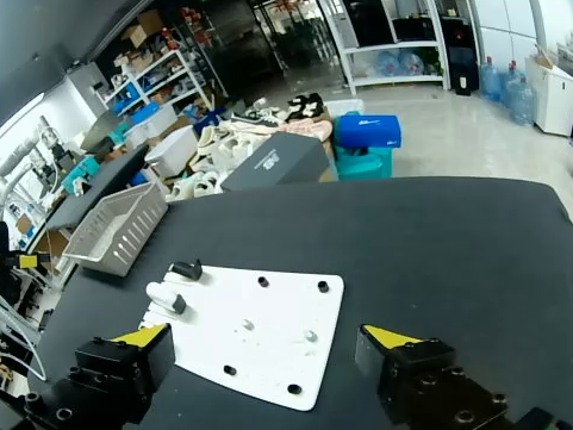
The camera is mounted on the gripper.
pixel [385, 291] range from camera - 26.1 cm
sensor-to-case at [163, 292] distance - 30.9 cm
farther of pixel [378, 304] and pixel [298, 38] - pixel [298, 38]
